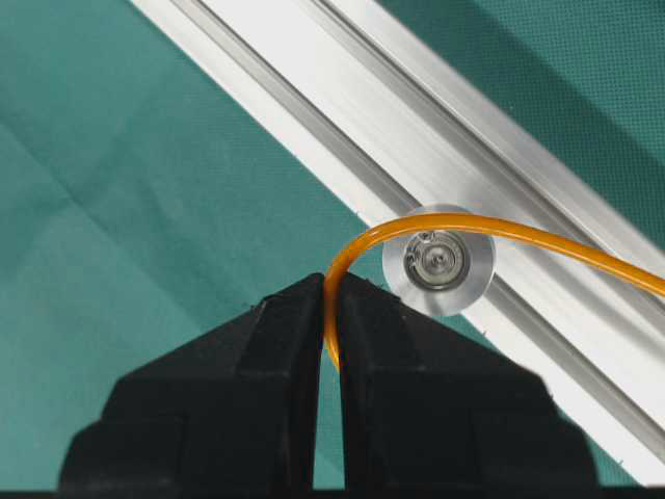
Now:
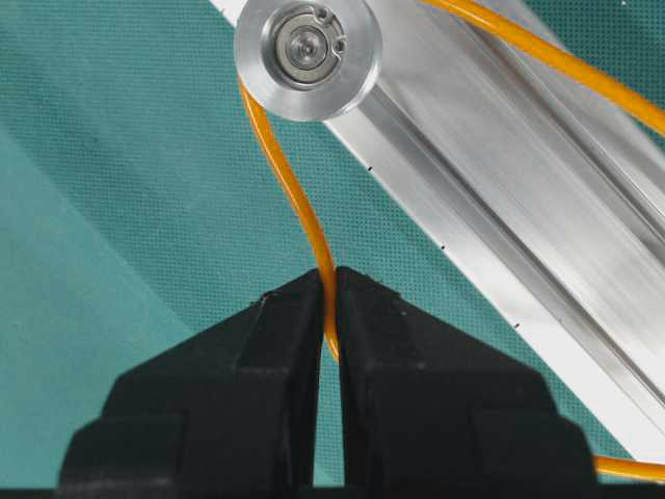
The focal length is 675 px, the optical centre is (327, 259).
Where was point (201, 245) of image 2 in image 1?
[337, 389]
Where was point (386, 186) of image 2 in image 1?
[499, 345]
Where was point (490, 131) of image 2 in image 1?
[586, 299]
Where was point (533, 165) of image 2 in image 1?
[625, 325]
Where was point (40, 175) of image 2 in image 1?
[200, 334]
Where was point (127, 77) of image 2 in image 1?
[272, 254]
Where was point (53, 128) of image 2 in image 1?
[211, 296]
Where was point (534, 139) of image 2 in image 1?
[624, 304]
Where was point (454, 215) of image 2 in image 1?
[560, 368]
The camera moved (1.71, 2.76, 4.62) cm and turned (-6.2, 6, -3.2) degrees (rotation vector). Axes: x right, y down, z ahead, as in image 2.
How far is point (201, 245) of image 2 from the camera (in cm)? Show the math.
Match in image 1: (337, 389)
Lens distortion: small
Without the rotation = (337, 389) rotated by (6.2, -6, 3.2) degrees = (261, 313)
Disparity in y = 313 - 245 = 68 px
Pixels from centre = 313 - 259 = 54 px
Depth = (focal length · move down - pixels from centre · move ahead) / disparity = (675 · 2.76 - 54 · 4.62) / 68 = (1863 - 249.48) / 68 = 1613.52 / 68 = 23.7 cm
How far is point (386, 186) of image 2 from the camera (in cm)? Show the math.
Match in image 1: (499, 345)
Lens distortion: small
Without the rotation = (499, 345) rotated by (6.2, -6, 3.2) degrees = (421, 278)
Disparity in y = 278 - 186 = 92 px
Pixels from centre = 278 - 259 = 19 px
Depth = (focal length · move down - pixels from centre · move ahead) / disparity = (675 · 2.76 - 19 · 4.62) / 92 = (1863 - 87.78) / 92 = 1775.22 / 92 = 19.3 cm
